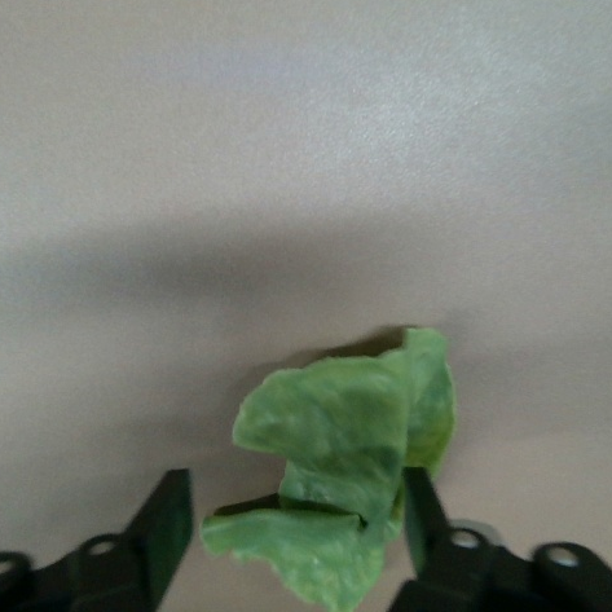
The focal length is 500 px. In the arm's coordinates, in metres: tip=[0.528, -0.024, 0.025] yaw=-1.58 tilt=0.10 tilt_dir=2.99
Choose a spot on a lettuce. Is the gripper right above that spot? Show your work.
Lettuce: pixel (347, 457)
Where the gripper would land: (298, 477)
Gap right in the picture ≈ 0.016 m
Gap up in the picture ≈ 0.011 m
Picture right, in the arm's axes = (cos(yaw), sin(yaw)) = (cos(-1.58), sin(-1.58)) = (-0.009, -1.000)
Picture up, in the arm's axes = (-sin(yaw), cos(yaw)) = (1.000, -0.009)
Move = gap right × picture right + gap up × picture up = 0.016 × (-0.009, -1.000) + 0.011 × (1.000, -0.009) = (0.011, -0.016) m
Target = tip + move = (0.528, -0.024) + (0.011, -0.016) = (0.539, -0.040) m
Distance to move = √(0.011² + (-0.016)²) = 0.019 m
Lined up (within 0.02 m)? 0.019 < 0.02, so yes
